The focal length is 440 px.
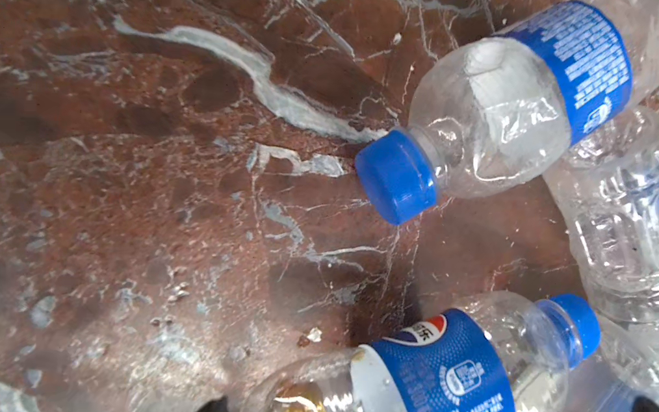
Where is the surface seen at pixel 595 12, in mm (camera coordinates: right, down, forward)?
(108, -74, 155)

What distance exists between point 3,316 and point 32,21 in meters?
0.080

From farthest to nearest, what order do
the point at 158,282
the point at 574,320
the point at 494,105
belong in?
the point at 574,320
the point at 158,282
the point at 494,105

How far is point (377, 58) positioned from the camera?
177 mm

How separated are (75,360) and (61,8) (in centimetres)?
10.0

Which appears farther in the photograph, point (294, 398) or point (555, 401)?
point (555, 401)

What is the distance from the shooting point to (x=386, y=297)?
0.648 ft

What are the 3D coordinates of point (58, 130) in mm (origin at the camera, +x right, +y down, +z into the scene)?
(-76, -22, 149)

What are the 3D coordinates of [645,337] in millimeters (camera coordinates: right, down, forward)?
(164, 65, 202)

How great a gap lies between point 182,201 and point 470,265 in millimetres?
131

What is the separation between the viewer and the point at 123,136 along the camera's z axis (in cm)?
15.4

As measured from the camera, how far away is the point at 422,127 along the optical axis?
15.8 centimetres

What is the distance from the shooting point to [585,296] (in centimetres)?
24.7

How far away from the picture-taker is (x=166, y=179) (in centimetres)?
16.0

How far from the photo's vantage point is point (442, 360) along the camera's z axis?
157 millimetres

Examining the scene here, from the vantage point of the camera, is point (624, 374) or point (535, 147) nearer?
point (535, 147)

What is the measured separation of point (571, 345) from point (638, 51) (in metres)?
0.125

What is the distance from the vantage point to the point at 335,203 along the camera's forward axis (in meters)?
0.182

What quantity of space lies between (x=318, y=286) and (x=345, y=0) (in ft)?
0.349

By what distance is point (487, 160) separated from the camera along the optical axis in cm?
15.0

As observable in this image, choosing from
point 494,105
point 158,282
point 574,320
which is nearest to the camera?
point 494,105

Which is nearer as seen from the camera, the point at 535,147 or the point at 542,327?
the point at 535,147

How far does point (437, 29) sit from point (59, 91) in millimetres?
135
